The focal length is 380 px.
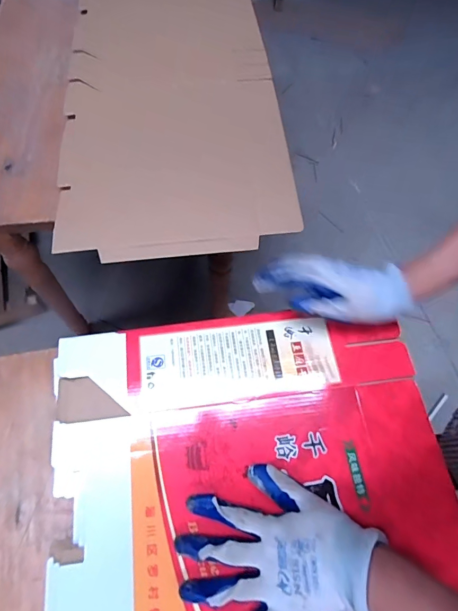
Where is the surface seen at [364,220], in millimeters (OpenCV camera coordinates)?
(585, -372, 1635)

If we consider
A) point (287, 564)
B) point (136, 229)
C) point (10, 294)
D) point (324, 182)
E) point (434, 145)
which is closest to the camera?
point (287, 564)

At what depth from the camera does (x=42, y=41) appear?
2.701 ft

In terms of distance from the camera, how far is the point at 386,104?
79.23 inches

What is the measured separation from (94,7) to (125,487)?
1.048m

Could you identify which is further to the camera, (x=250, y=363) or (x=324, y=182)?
(x=324, y=182)

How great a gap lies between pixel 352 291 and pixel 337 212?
51.63 inches

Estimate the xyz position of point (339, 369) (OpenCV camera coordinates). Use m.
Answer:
(0.133, 0.075, 0.468)

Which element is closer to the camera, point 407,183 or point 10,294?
point 10,294

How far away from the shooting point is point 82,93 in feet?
2.312

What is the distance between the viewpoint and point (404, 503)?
41.8 cm

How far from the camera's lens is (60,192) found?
633 mm

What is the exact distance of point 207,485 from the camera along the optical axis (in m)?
0.417

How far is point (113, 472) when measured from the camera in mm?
416

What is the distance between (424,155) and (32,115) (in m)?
1.822

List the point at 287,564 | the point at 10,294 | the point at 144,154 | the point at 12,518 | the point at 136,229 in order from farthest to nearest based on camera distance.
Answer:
the point at 10,294 → the point at 144,154 → the point at 136,229 → the point at 12,518 → the point at 287,564

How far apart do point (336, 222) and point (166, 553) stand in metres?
1.465

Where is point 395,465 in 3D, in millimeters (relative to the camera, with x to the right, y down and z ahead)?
(181, 173, 433)

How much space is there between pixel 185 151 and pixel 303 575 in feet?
2.184

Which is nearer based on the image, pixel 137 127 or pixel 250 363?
pixel 250 363

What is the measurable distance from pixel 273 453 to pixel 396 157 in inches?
73.02

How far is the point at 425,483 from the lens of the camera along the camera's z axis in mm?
428

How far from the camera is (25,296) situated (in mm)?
1280
